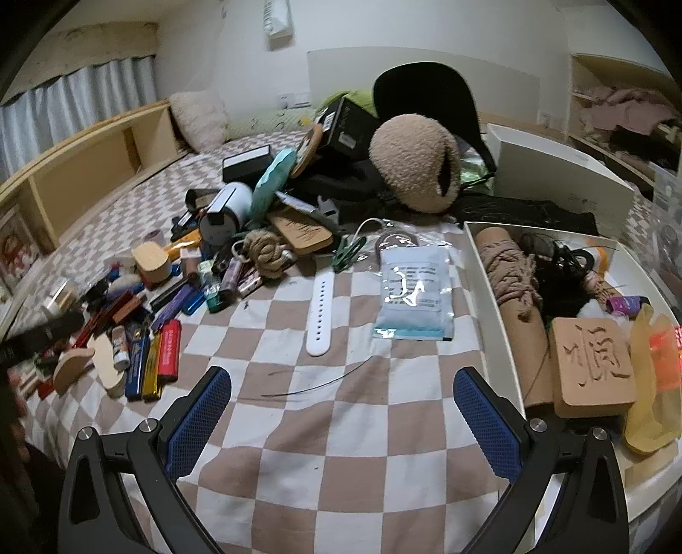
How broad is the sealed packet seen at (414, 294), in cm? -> 6.5 cm
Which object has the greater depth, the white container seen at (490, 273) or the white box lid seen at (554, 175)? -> the white box lid
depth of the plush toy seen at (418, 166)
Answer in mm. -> 304 mm
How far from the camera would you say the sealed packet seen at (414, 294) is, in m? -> 0.223 m
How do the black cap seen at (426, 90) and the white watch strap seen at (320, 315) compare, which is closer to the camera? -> the white watch strap
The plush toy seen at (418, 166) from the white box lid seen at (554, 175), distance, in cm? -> 26.2 cm
